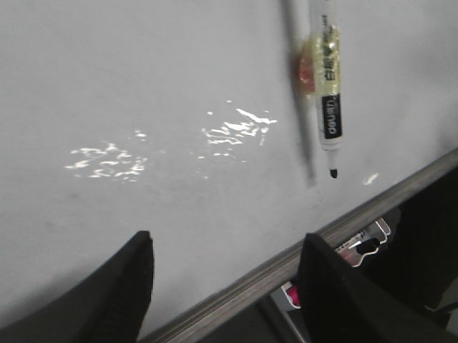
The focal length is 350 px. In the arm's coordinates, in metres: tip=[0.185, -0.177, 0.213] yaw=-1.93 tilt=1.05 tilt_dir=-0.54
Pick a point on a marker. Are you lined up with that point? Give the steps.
Marker: at (322, 49)
Going straight down, the gripper lands at: (164, 326)
Offset right in the image ≈ 0.055 m
Offset up in the image ≈ 0.137 m
Image right, in the arm's axes = (cos(yaw), sin(yaw)) = (cos(-1.93), sin(-1.93)) = (-0.352, -0.936)
Image up, in the arm's axes = (-sin(yaw), cos(yaw)) = (0.936, -0.352)
Move = offset right · image right + offset up · image up = 0.055 · (-0.352, -0.936) + 0.137 · (0.936, -0.352) = (0.109, -0.100) m
Target = tip + move = (0.185, -0.177) + (0.109, -0.100) = (0.294, -0.277) m
Distance to move = √(0.109² + (-0.100)²) = 0.148 m
Lined up (within 0.02 m)? 0.148 ≥ 0.02, so no
